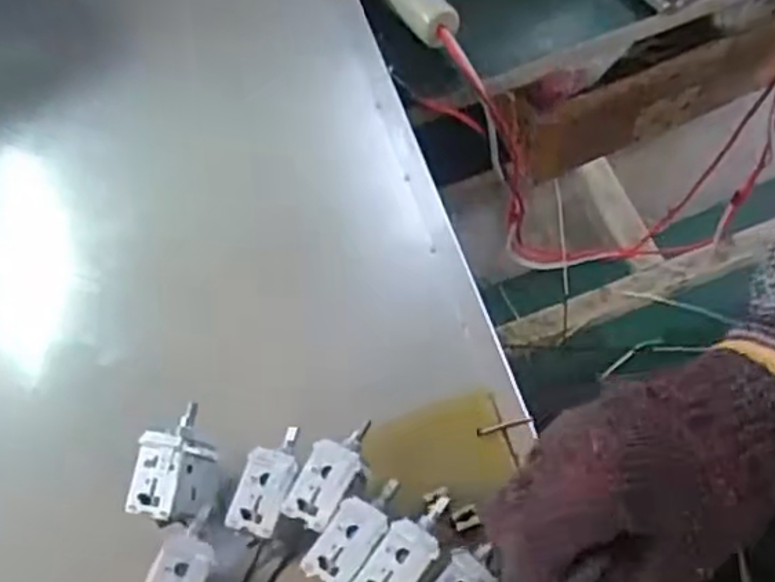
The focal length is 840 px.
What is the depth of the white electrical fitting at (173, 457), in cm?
40.2
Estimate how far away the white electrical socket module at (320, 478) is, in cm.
38.8
